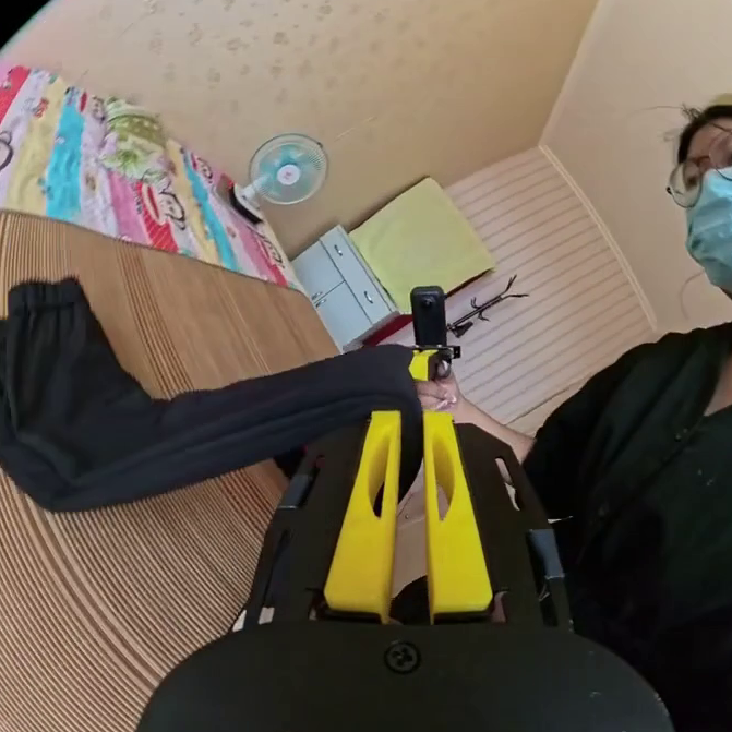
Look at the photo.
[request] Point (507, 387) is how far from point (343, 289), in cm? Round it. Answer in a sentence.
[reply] Point (343, 289) and point (507, 387) sit about 145 centimetres from each other.
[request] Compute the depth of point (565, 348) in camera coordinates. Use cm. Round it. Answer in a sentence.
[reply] Looking through the camera, point (565, 348) is about 210 centimetres away.
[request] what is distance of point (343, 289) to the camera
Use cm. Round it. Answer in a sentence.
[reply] Relative to the camera, point (343, 289) sits at a depth of 213 centimetres.
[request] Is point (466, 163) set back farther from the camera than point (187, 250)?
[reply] Yes.
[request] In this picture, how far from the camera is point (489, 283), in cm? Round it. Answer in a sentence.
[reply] From the viewpoint of this photo, point (489, 283) is 223 centimetres away.
